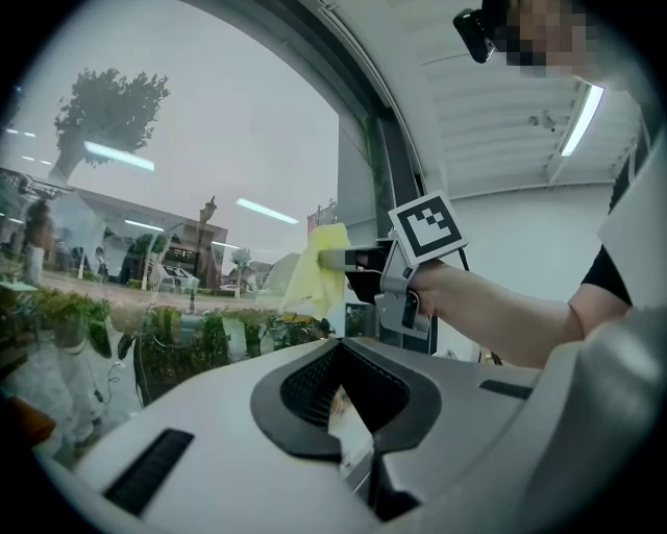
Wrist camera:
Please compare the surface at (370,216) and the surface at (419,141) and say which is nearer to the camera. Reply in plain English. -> It's the surface at (370,216).
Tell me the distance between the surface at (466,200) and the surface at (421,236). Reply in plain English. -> 2852 millimeters or so.
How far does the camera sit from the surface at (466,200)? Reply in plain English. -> Its depth is about 1959 millimeters.
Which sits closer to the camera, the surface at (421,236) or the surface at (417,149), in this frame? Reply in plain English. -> Pretty sure it's the surface at (421,236).
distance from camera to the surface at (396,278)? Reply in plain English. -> 157 millimeters.
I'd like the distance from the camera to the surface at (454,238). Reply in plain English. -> The surface at (454,238) sits about 140 millimeters away.
